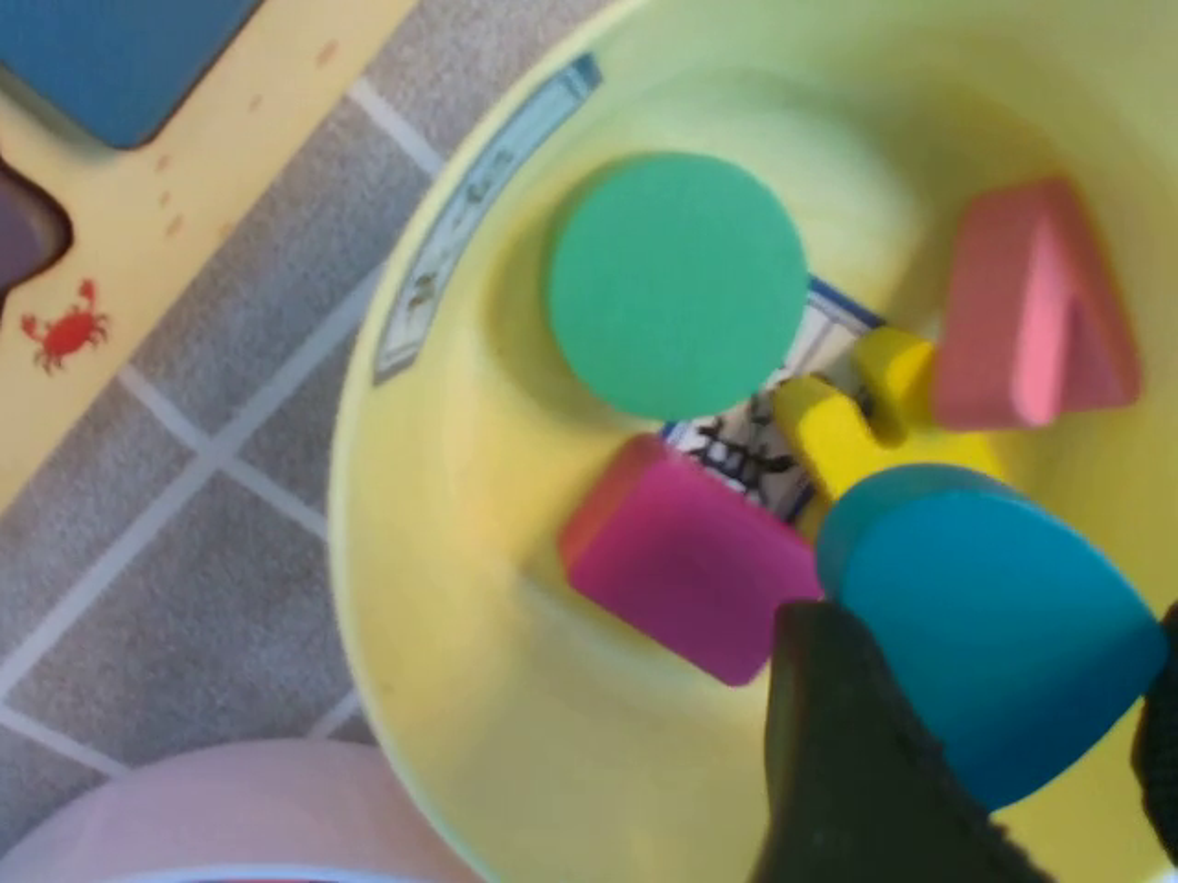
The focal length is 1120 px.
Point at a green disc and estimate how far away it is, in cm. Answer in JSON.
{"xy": [678, 282], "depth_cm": 13.9}
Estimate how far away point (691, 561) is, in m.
0.15
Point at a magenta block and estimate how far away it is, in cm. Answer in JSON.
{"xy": [689, 561], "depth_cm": 15.1}
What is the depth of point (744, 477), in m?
0.16
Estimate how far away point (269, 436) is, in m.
0.15
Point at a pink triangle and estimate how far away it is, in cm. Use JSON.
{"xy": [1031, 313], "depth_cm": 14.0}
